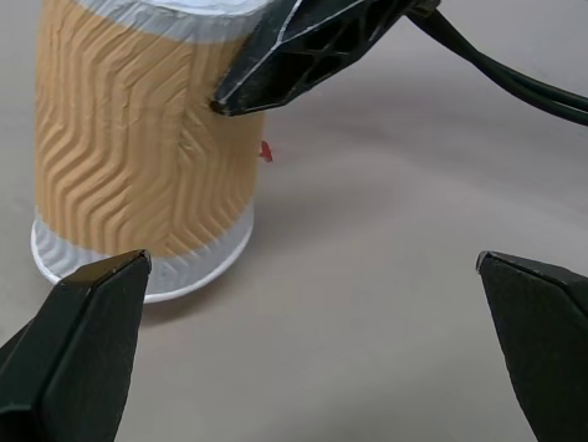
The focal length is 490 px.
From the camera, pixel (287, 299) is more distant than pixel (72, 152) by 5.1 centimeters.
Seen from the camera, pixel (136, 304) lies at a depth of 9.2 centimeters.
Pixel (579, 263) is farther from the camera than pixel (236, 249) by 5.7 centimeters.
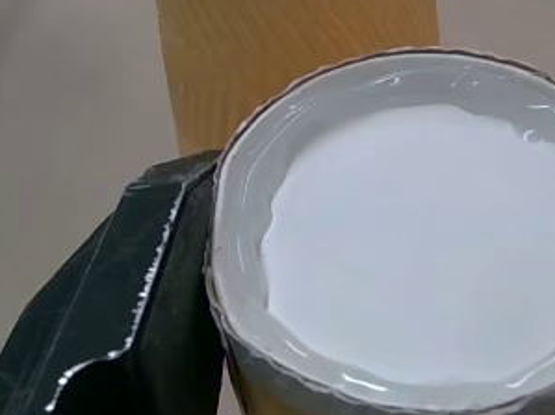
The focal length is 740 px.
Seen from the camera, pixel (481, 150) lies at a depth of 8.2 centimeters.
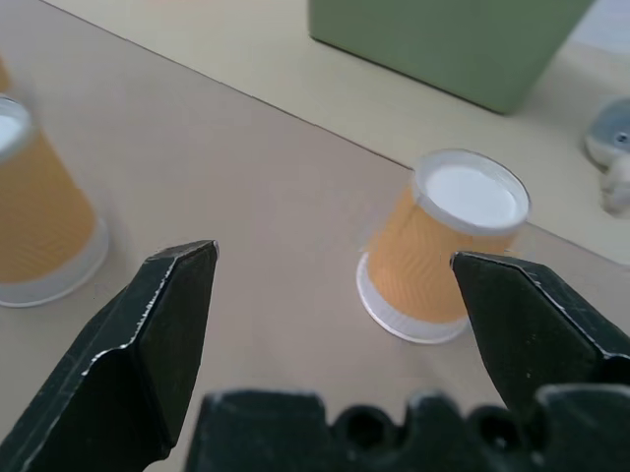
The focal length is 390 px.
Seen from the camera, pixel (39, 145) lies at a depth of 18.3 centimeters.
